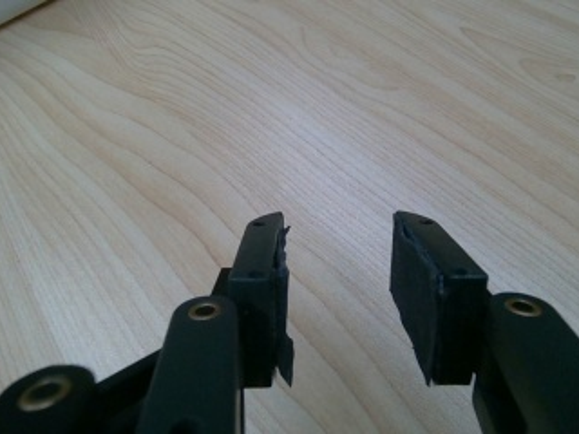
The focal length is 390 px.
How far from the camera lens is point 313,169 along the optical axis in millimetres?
187

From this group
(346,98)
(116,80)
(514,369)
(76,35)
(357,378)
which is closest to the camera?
(514,369)

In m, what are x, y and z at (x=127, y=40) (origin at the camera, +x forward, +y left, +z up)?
(0.255, 0.104, 0.113)

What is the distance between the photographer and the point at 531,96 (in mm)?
191

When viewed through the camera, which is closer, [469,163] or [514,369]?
[514,369]

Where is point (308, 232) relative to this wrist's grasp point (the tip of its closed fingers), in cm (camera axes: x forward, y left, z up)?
(5.9, 0.5, 0.0)

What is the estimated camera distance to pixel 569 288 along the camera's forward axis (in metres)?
0.145

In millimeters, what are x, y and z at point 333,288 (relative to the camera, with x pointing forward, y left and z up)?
(157, -18, -29)

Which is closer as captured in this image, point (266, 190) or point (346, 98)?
point (266, 190)

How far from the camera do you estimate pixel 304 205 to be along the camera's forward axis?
0.584 ft

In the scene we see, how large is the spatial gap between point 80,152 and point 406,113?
171 mm

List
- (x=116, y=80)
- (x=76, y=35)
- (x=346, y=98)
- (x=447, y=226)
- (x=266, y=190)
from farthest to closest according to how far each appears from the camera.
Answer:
(x=76, y=35)
(x=116, y=80)
(x=346, y=98)
(x=266, y=190)
(x=447, y=226)

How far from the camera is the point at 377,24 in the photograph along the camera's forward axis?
233 millimetres

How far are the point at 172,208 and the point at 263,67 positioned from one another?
0.100 meters

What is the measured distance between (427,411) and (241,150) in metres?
0.139

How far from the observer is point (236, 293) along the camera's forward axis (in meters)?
0.072

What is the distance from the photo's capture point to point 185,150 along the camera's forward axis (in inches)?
7.96

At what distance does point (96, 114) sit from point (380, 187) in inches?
6.41

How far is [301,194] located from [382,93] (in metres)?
0.074

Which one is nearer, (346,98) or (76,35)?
(346,98)

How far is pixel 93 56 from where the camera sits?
25.1 centimetres

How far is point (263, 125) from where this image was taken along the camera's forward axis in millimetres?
205

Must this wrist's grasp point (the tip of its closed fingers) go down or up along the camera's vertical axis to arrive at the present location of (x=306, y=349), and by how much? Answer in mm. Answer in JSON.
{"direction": "down", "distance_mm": 43}

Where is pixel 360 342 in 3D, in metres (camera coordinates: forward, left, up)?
(0.146, -0.027, -0.047)

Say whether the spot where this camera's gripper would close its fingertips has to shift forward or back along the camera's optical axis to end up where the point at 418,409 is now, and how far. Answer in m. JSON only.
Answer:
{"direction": "forward", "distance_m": 0.020}

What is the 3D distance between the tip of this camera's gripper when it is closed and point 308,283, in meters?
0.052
